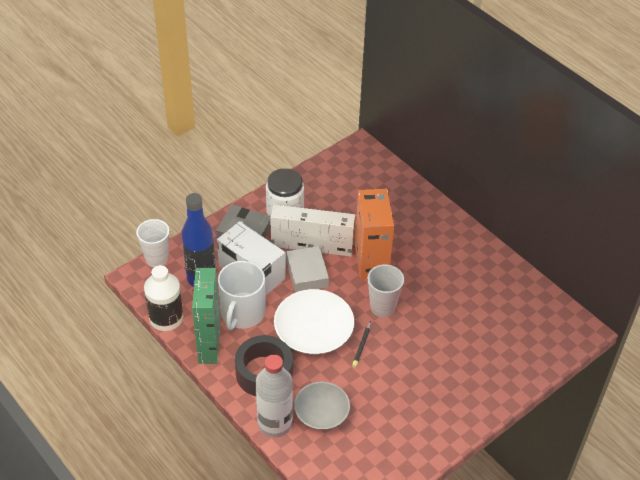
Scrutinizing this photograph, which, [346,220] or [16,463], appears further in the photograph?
[346,220]

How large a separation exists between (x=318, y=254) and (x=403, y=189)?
0.941ft

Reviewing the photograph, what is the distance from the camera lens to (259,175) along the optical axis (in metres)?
3.427

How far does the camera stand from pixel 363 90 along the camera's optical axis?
241.4 cm

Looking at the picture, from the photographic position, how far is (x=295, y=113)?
11.881ft

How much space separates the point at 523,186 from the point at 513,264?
0.189 m

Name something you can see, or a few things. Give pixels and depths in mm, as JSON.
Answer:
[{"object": "box", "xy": [206, 315], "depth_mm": 1941}, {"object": "mug", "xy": [242, 284], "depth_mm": 2147}]

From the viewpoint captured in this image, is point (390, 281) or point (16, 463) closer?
point (16, 463)

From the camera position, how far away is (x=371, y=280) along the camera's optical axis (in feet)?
6.929

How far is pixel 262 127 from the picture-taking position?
11.723 feet

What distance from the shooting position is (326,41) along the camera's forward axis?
3.875 metres

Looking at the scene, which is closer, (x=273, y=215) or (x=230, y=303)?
(x=230, y=303)

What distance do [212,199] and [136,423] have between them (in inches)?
32.19

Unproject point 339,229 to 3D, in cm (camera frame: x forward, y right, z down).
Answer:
(218.2, 3.9, -2.1)

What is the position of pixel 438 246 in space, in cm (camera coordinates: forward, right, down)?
(226.3, 24.8, 1.4)

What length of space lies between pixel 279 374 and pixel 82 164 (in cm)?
180.6

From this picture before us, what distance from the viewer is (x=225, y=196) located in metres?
3.364

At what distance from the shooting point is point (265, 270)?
2.109 m
